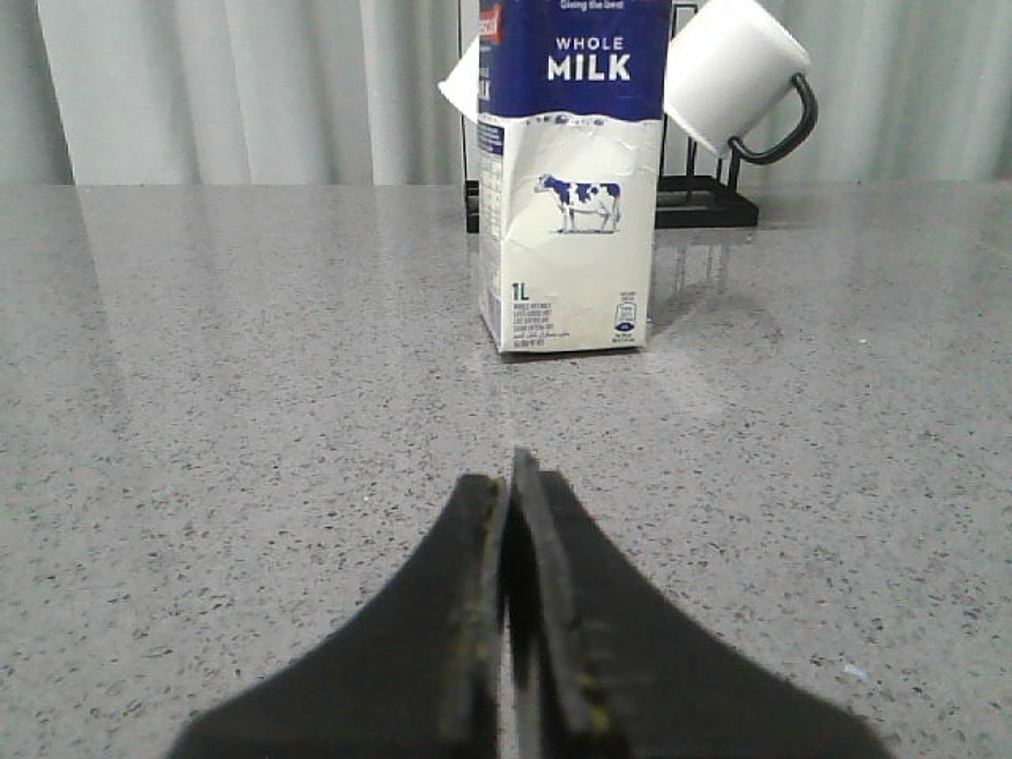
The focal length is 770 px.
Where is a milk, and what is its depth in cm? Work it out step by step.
Pixel: (571, 71)
Edges: (482, 174), (655, 177)
Apparent size = √((655 − 482)² + (177 − 174)²) = 173 px
True size ≈ 7.9 cm
Distance from the camera = focal length × true size ÷ apparent size = 770 × 7.9 ÷ 173 = 35.2 cm
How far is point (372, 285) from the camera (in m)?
0.477
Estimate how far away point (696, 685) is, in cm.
6.5
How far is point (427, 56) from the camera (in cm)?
72.4
